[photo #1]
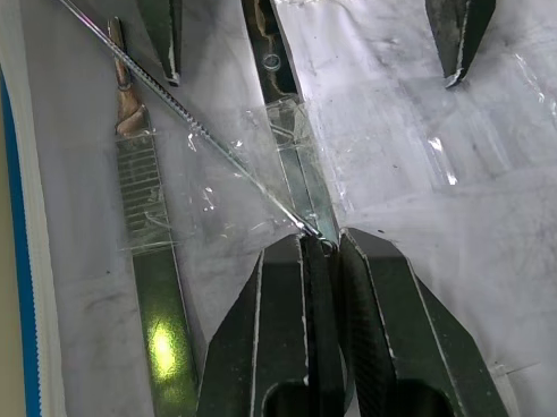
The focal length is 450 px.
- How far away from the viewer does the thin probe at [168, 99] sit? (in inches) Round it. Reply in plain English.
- 5 inches from the camera.
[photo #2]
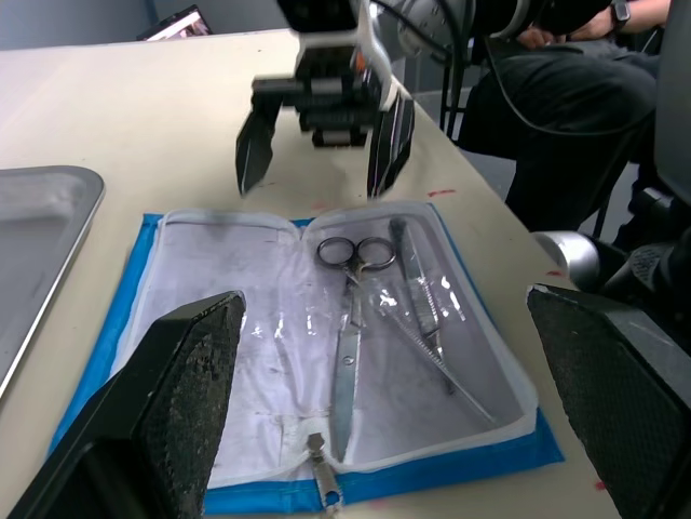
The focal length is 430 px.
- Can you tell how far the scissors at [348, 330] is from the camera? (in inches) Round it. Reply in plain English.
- 8 inches from the camera.
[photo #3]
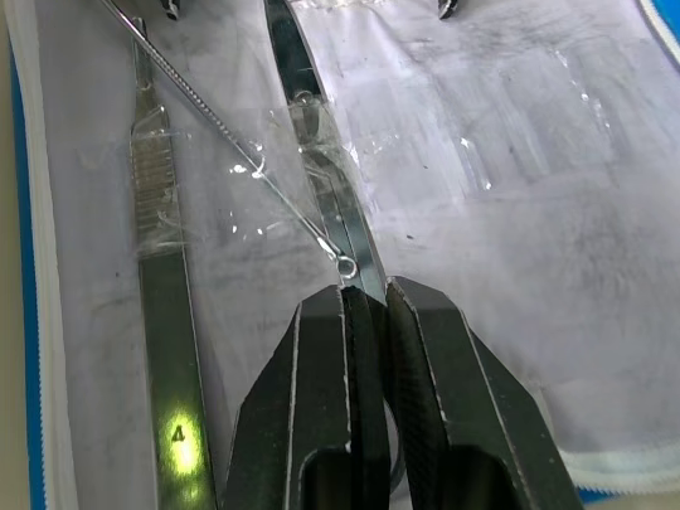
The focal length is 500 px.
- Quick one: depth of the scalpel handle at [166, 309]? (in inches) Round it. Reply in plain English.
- Its depth is about 4 inches.
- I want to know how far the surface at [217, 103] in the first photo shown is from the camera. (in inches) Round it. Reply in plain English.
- Close to 5 inches.
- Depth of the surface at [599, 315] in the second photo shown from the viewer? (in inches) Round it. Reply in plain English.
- Around 3 inches.
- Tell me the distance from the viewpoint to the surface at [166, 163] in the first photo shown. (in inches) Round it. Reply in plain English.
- Roughly 5 inches.
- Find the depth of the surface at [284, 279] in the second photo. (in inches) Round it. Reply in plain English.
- I'd estimate 9 inches.
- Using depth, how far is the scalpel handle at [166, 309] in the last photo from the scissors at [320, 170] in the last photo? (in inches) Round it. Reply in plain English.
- Somewhere around 2 inches.
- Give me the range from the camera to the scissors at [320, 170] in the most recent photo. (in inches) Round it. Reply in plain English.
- Around 5 inches.
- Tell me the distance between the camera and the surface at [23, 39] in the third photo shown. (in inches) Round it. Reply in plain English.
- That's 5 inches.
